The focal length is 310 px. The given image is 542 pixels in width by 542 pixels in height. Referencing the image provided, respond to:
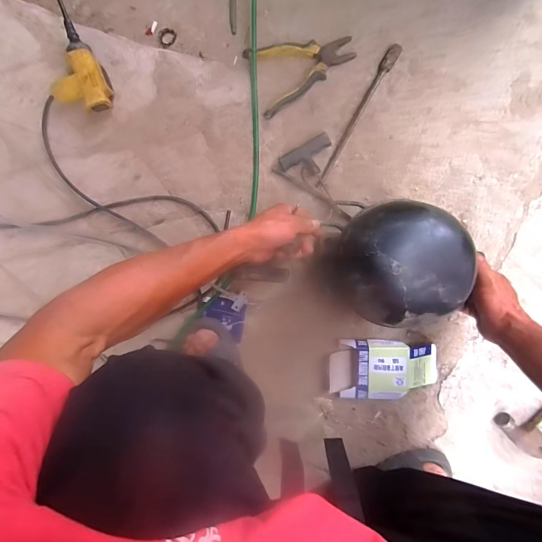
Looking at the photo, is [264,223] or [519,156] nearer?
[264,223]

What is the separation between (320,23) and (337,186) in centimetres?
29.0

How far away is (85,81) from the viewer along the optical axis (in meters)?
0.503

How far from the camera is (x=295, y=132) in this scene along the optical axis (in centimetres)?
57.8

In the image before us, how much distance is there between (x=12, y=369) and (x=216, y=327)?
0.381m

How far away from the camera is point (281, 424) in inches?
24.16

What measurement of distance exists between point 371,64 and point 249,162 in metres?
0.271

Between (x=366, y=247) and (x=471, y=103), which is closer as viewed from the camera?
(x=366, y=247)

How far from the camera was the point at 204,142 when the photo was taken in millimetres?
566

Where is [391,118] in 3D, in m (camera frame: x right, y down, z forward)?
(0.218, -0.276, 0.562)

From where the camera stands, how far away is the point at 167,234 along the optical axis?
587mm

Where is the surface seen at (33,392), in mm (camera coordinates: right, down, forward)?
(-166, 85, 217)

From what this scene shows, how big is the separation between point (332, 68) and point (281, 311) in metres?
0.456

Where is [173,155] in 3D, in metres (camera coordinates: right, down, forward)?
(-0.177, -0.210, 0.563)

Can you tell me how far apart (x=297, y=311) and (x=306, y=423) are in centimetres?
21.7

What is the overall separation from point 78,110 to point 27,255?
0.896 ft

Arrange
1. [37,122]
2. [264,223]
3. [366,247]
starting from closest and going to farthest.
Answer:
[366,247], [264,223], [37,122]

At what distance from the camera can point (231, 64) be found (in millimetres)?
571

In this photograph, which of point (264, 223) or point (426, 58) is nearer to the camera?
point (264, 223)

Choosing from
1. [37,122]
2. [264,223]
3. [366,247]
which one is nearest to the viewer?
[366,247]

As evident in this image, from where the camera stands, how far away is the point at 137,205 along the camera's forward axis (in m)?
0.573

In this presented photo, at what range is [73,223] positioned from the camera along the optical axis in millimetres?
563

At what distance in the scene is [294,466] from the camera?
40.7 cm
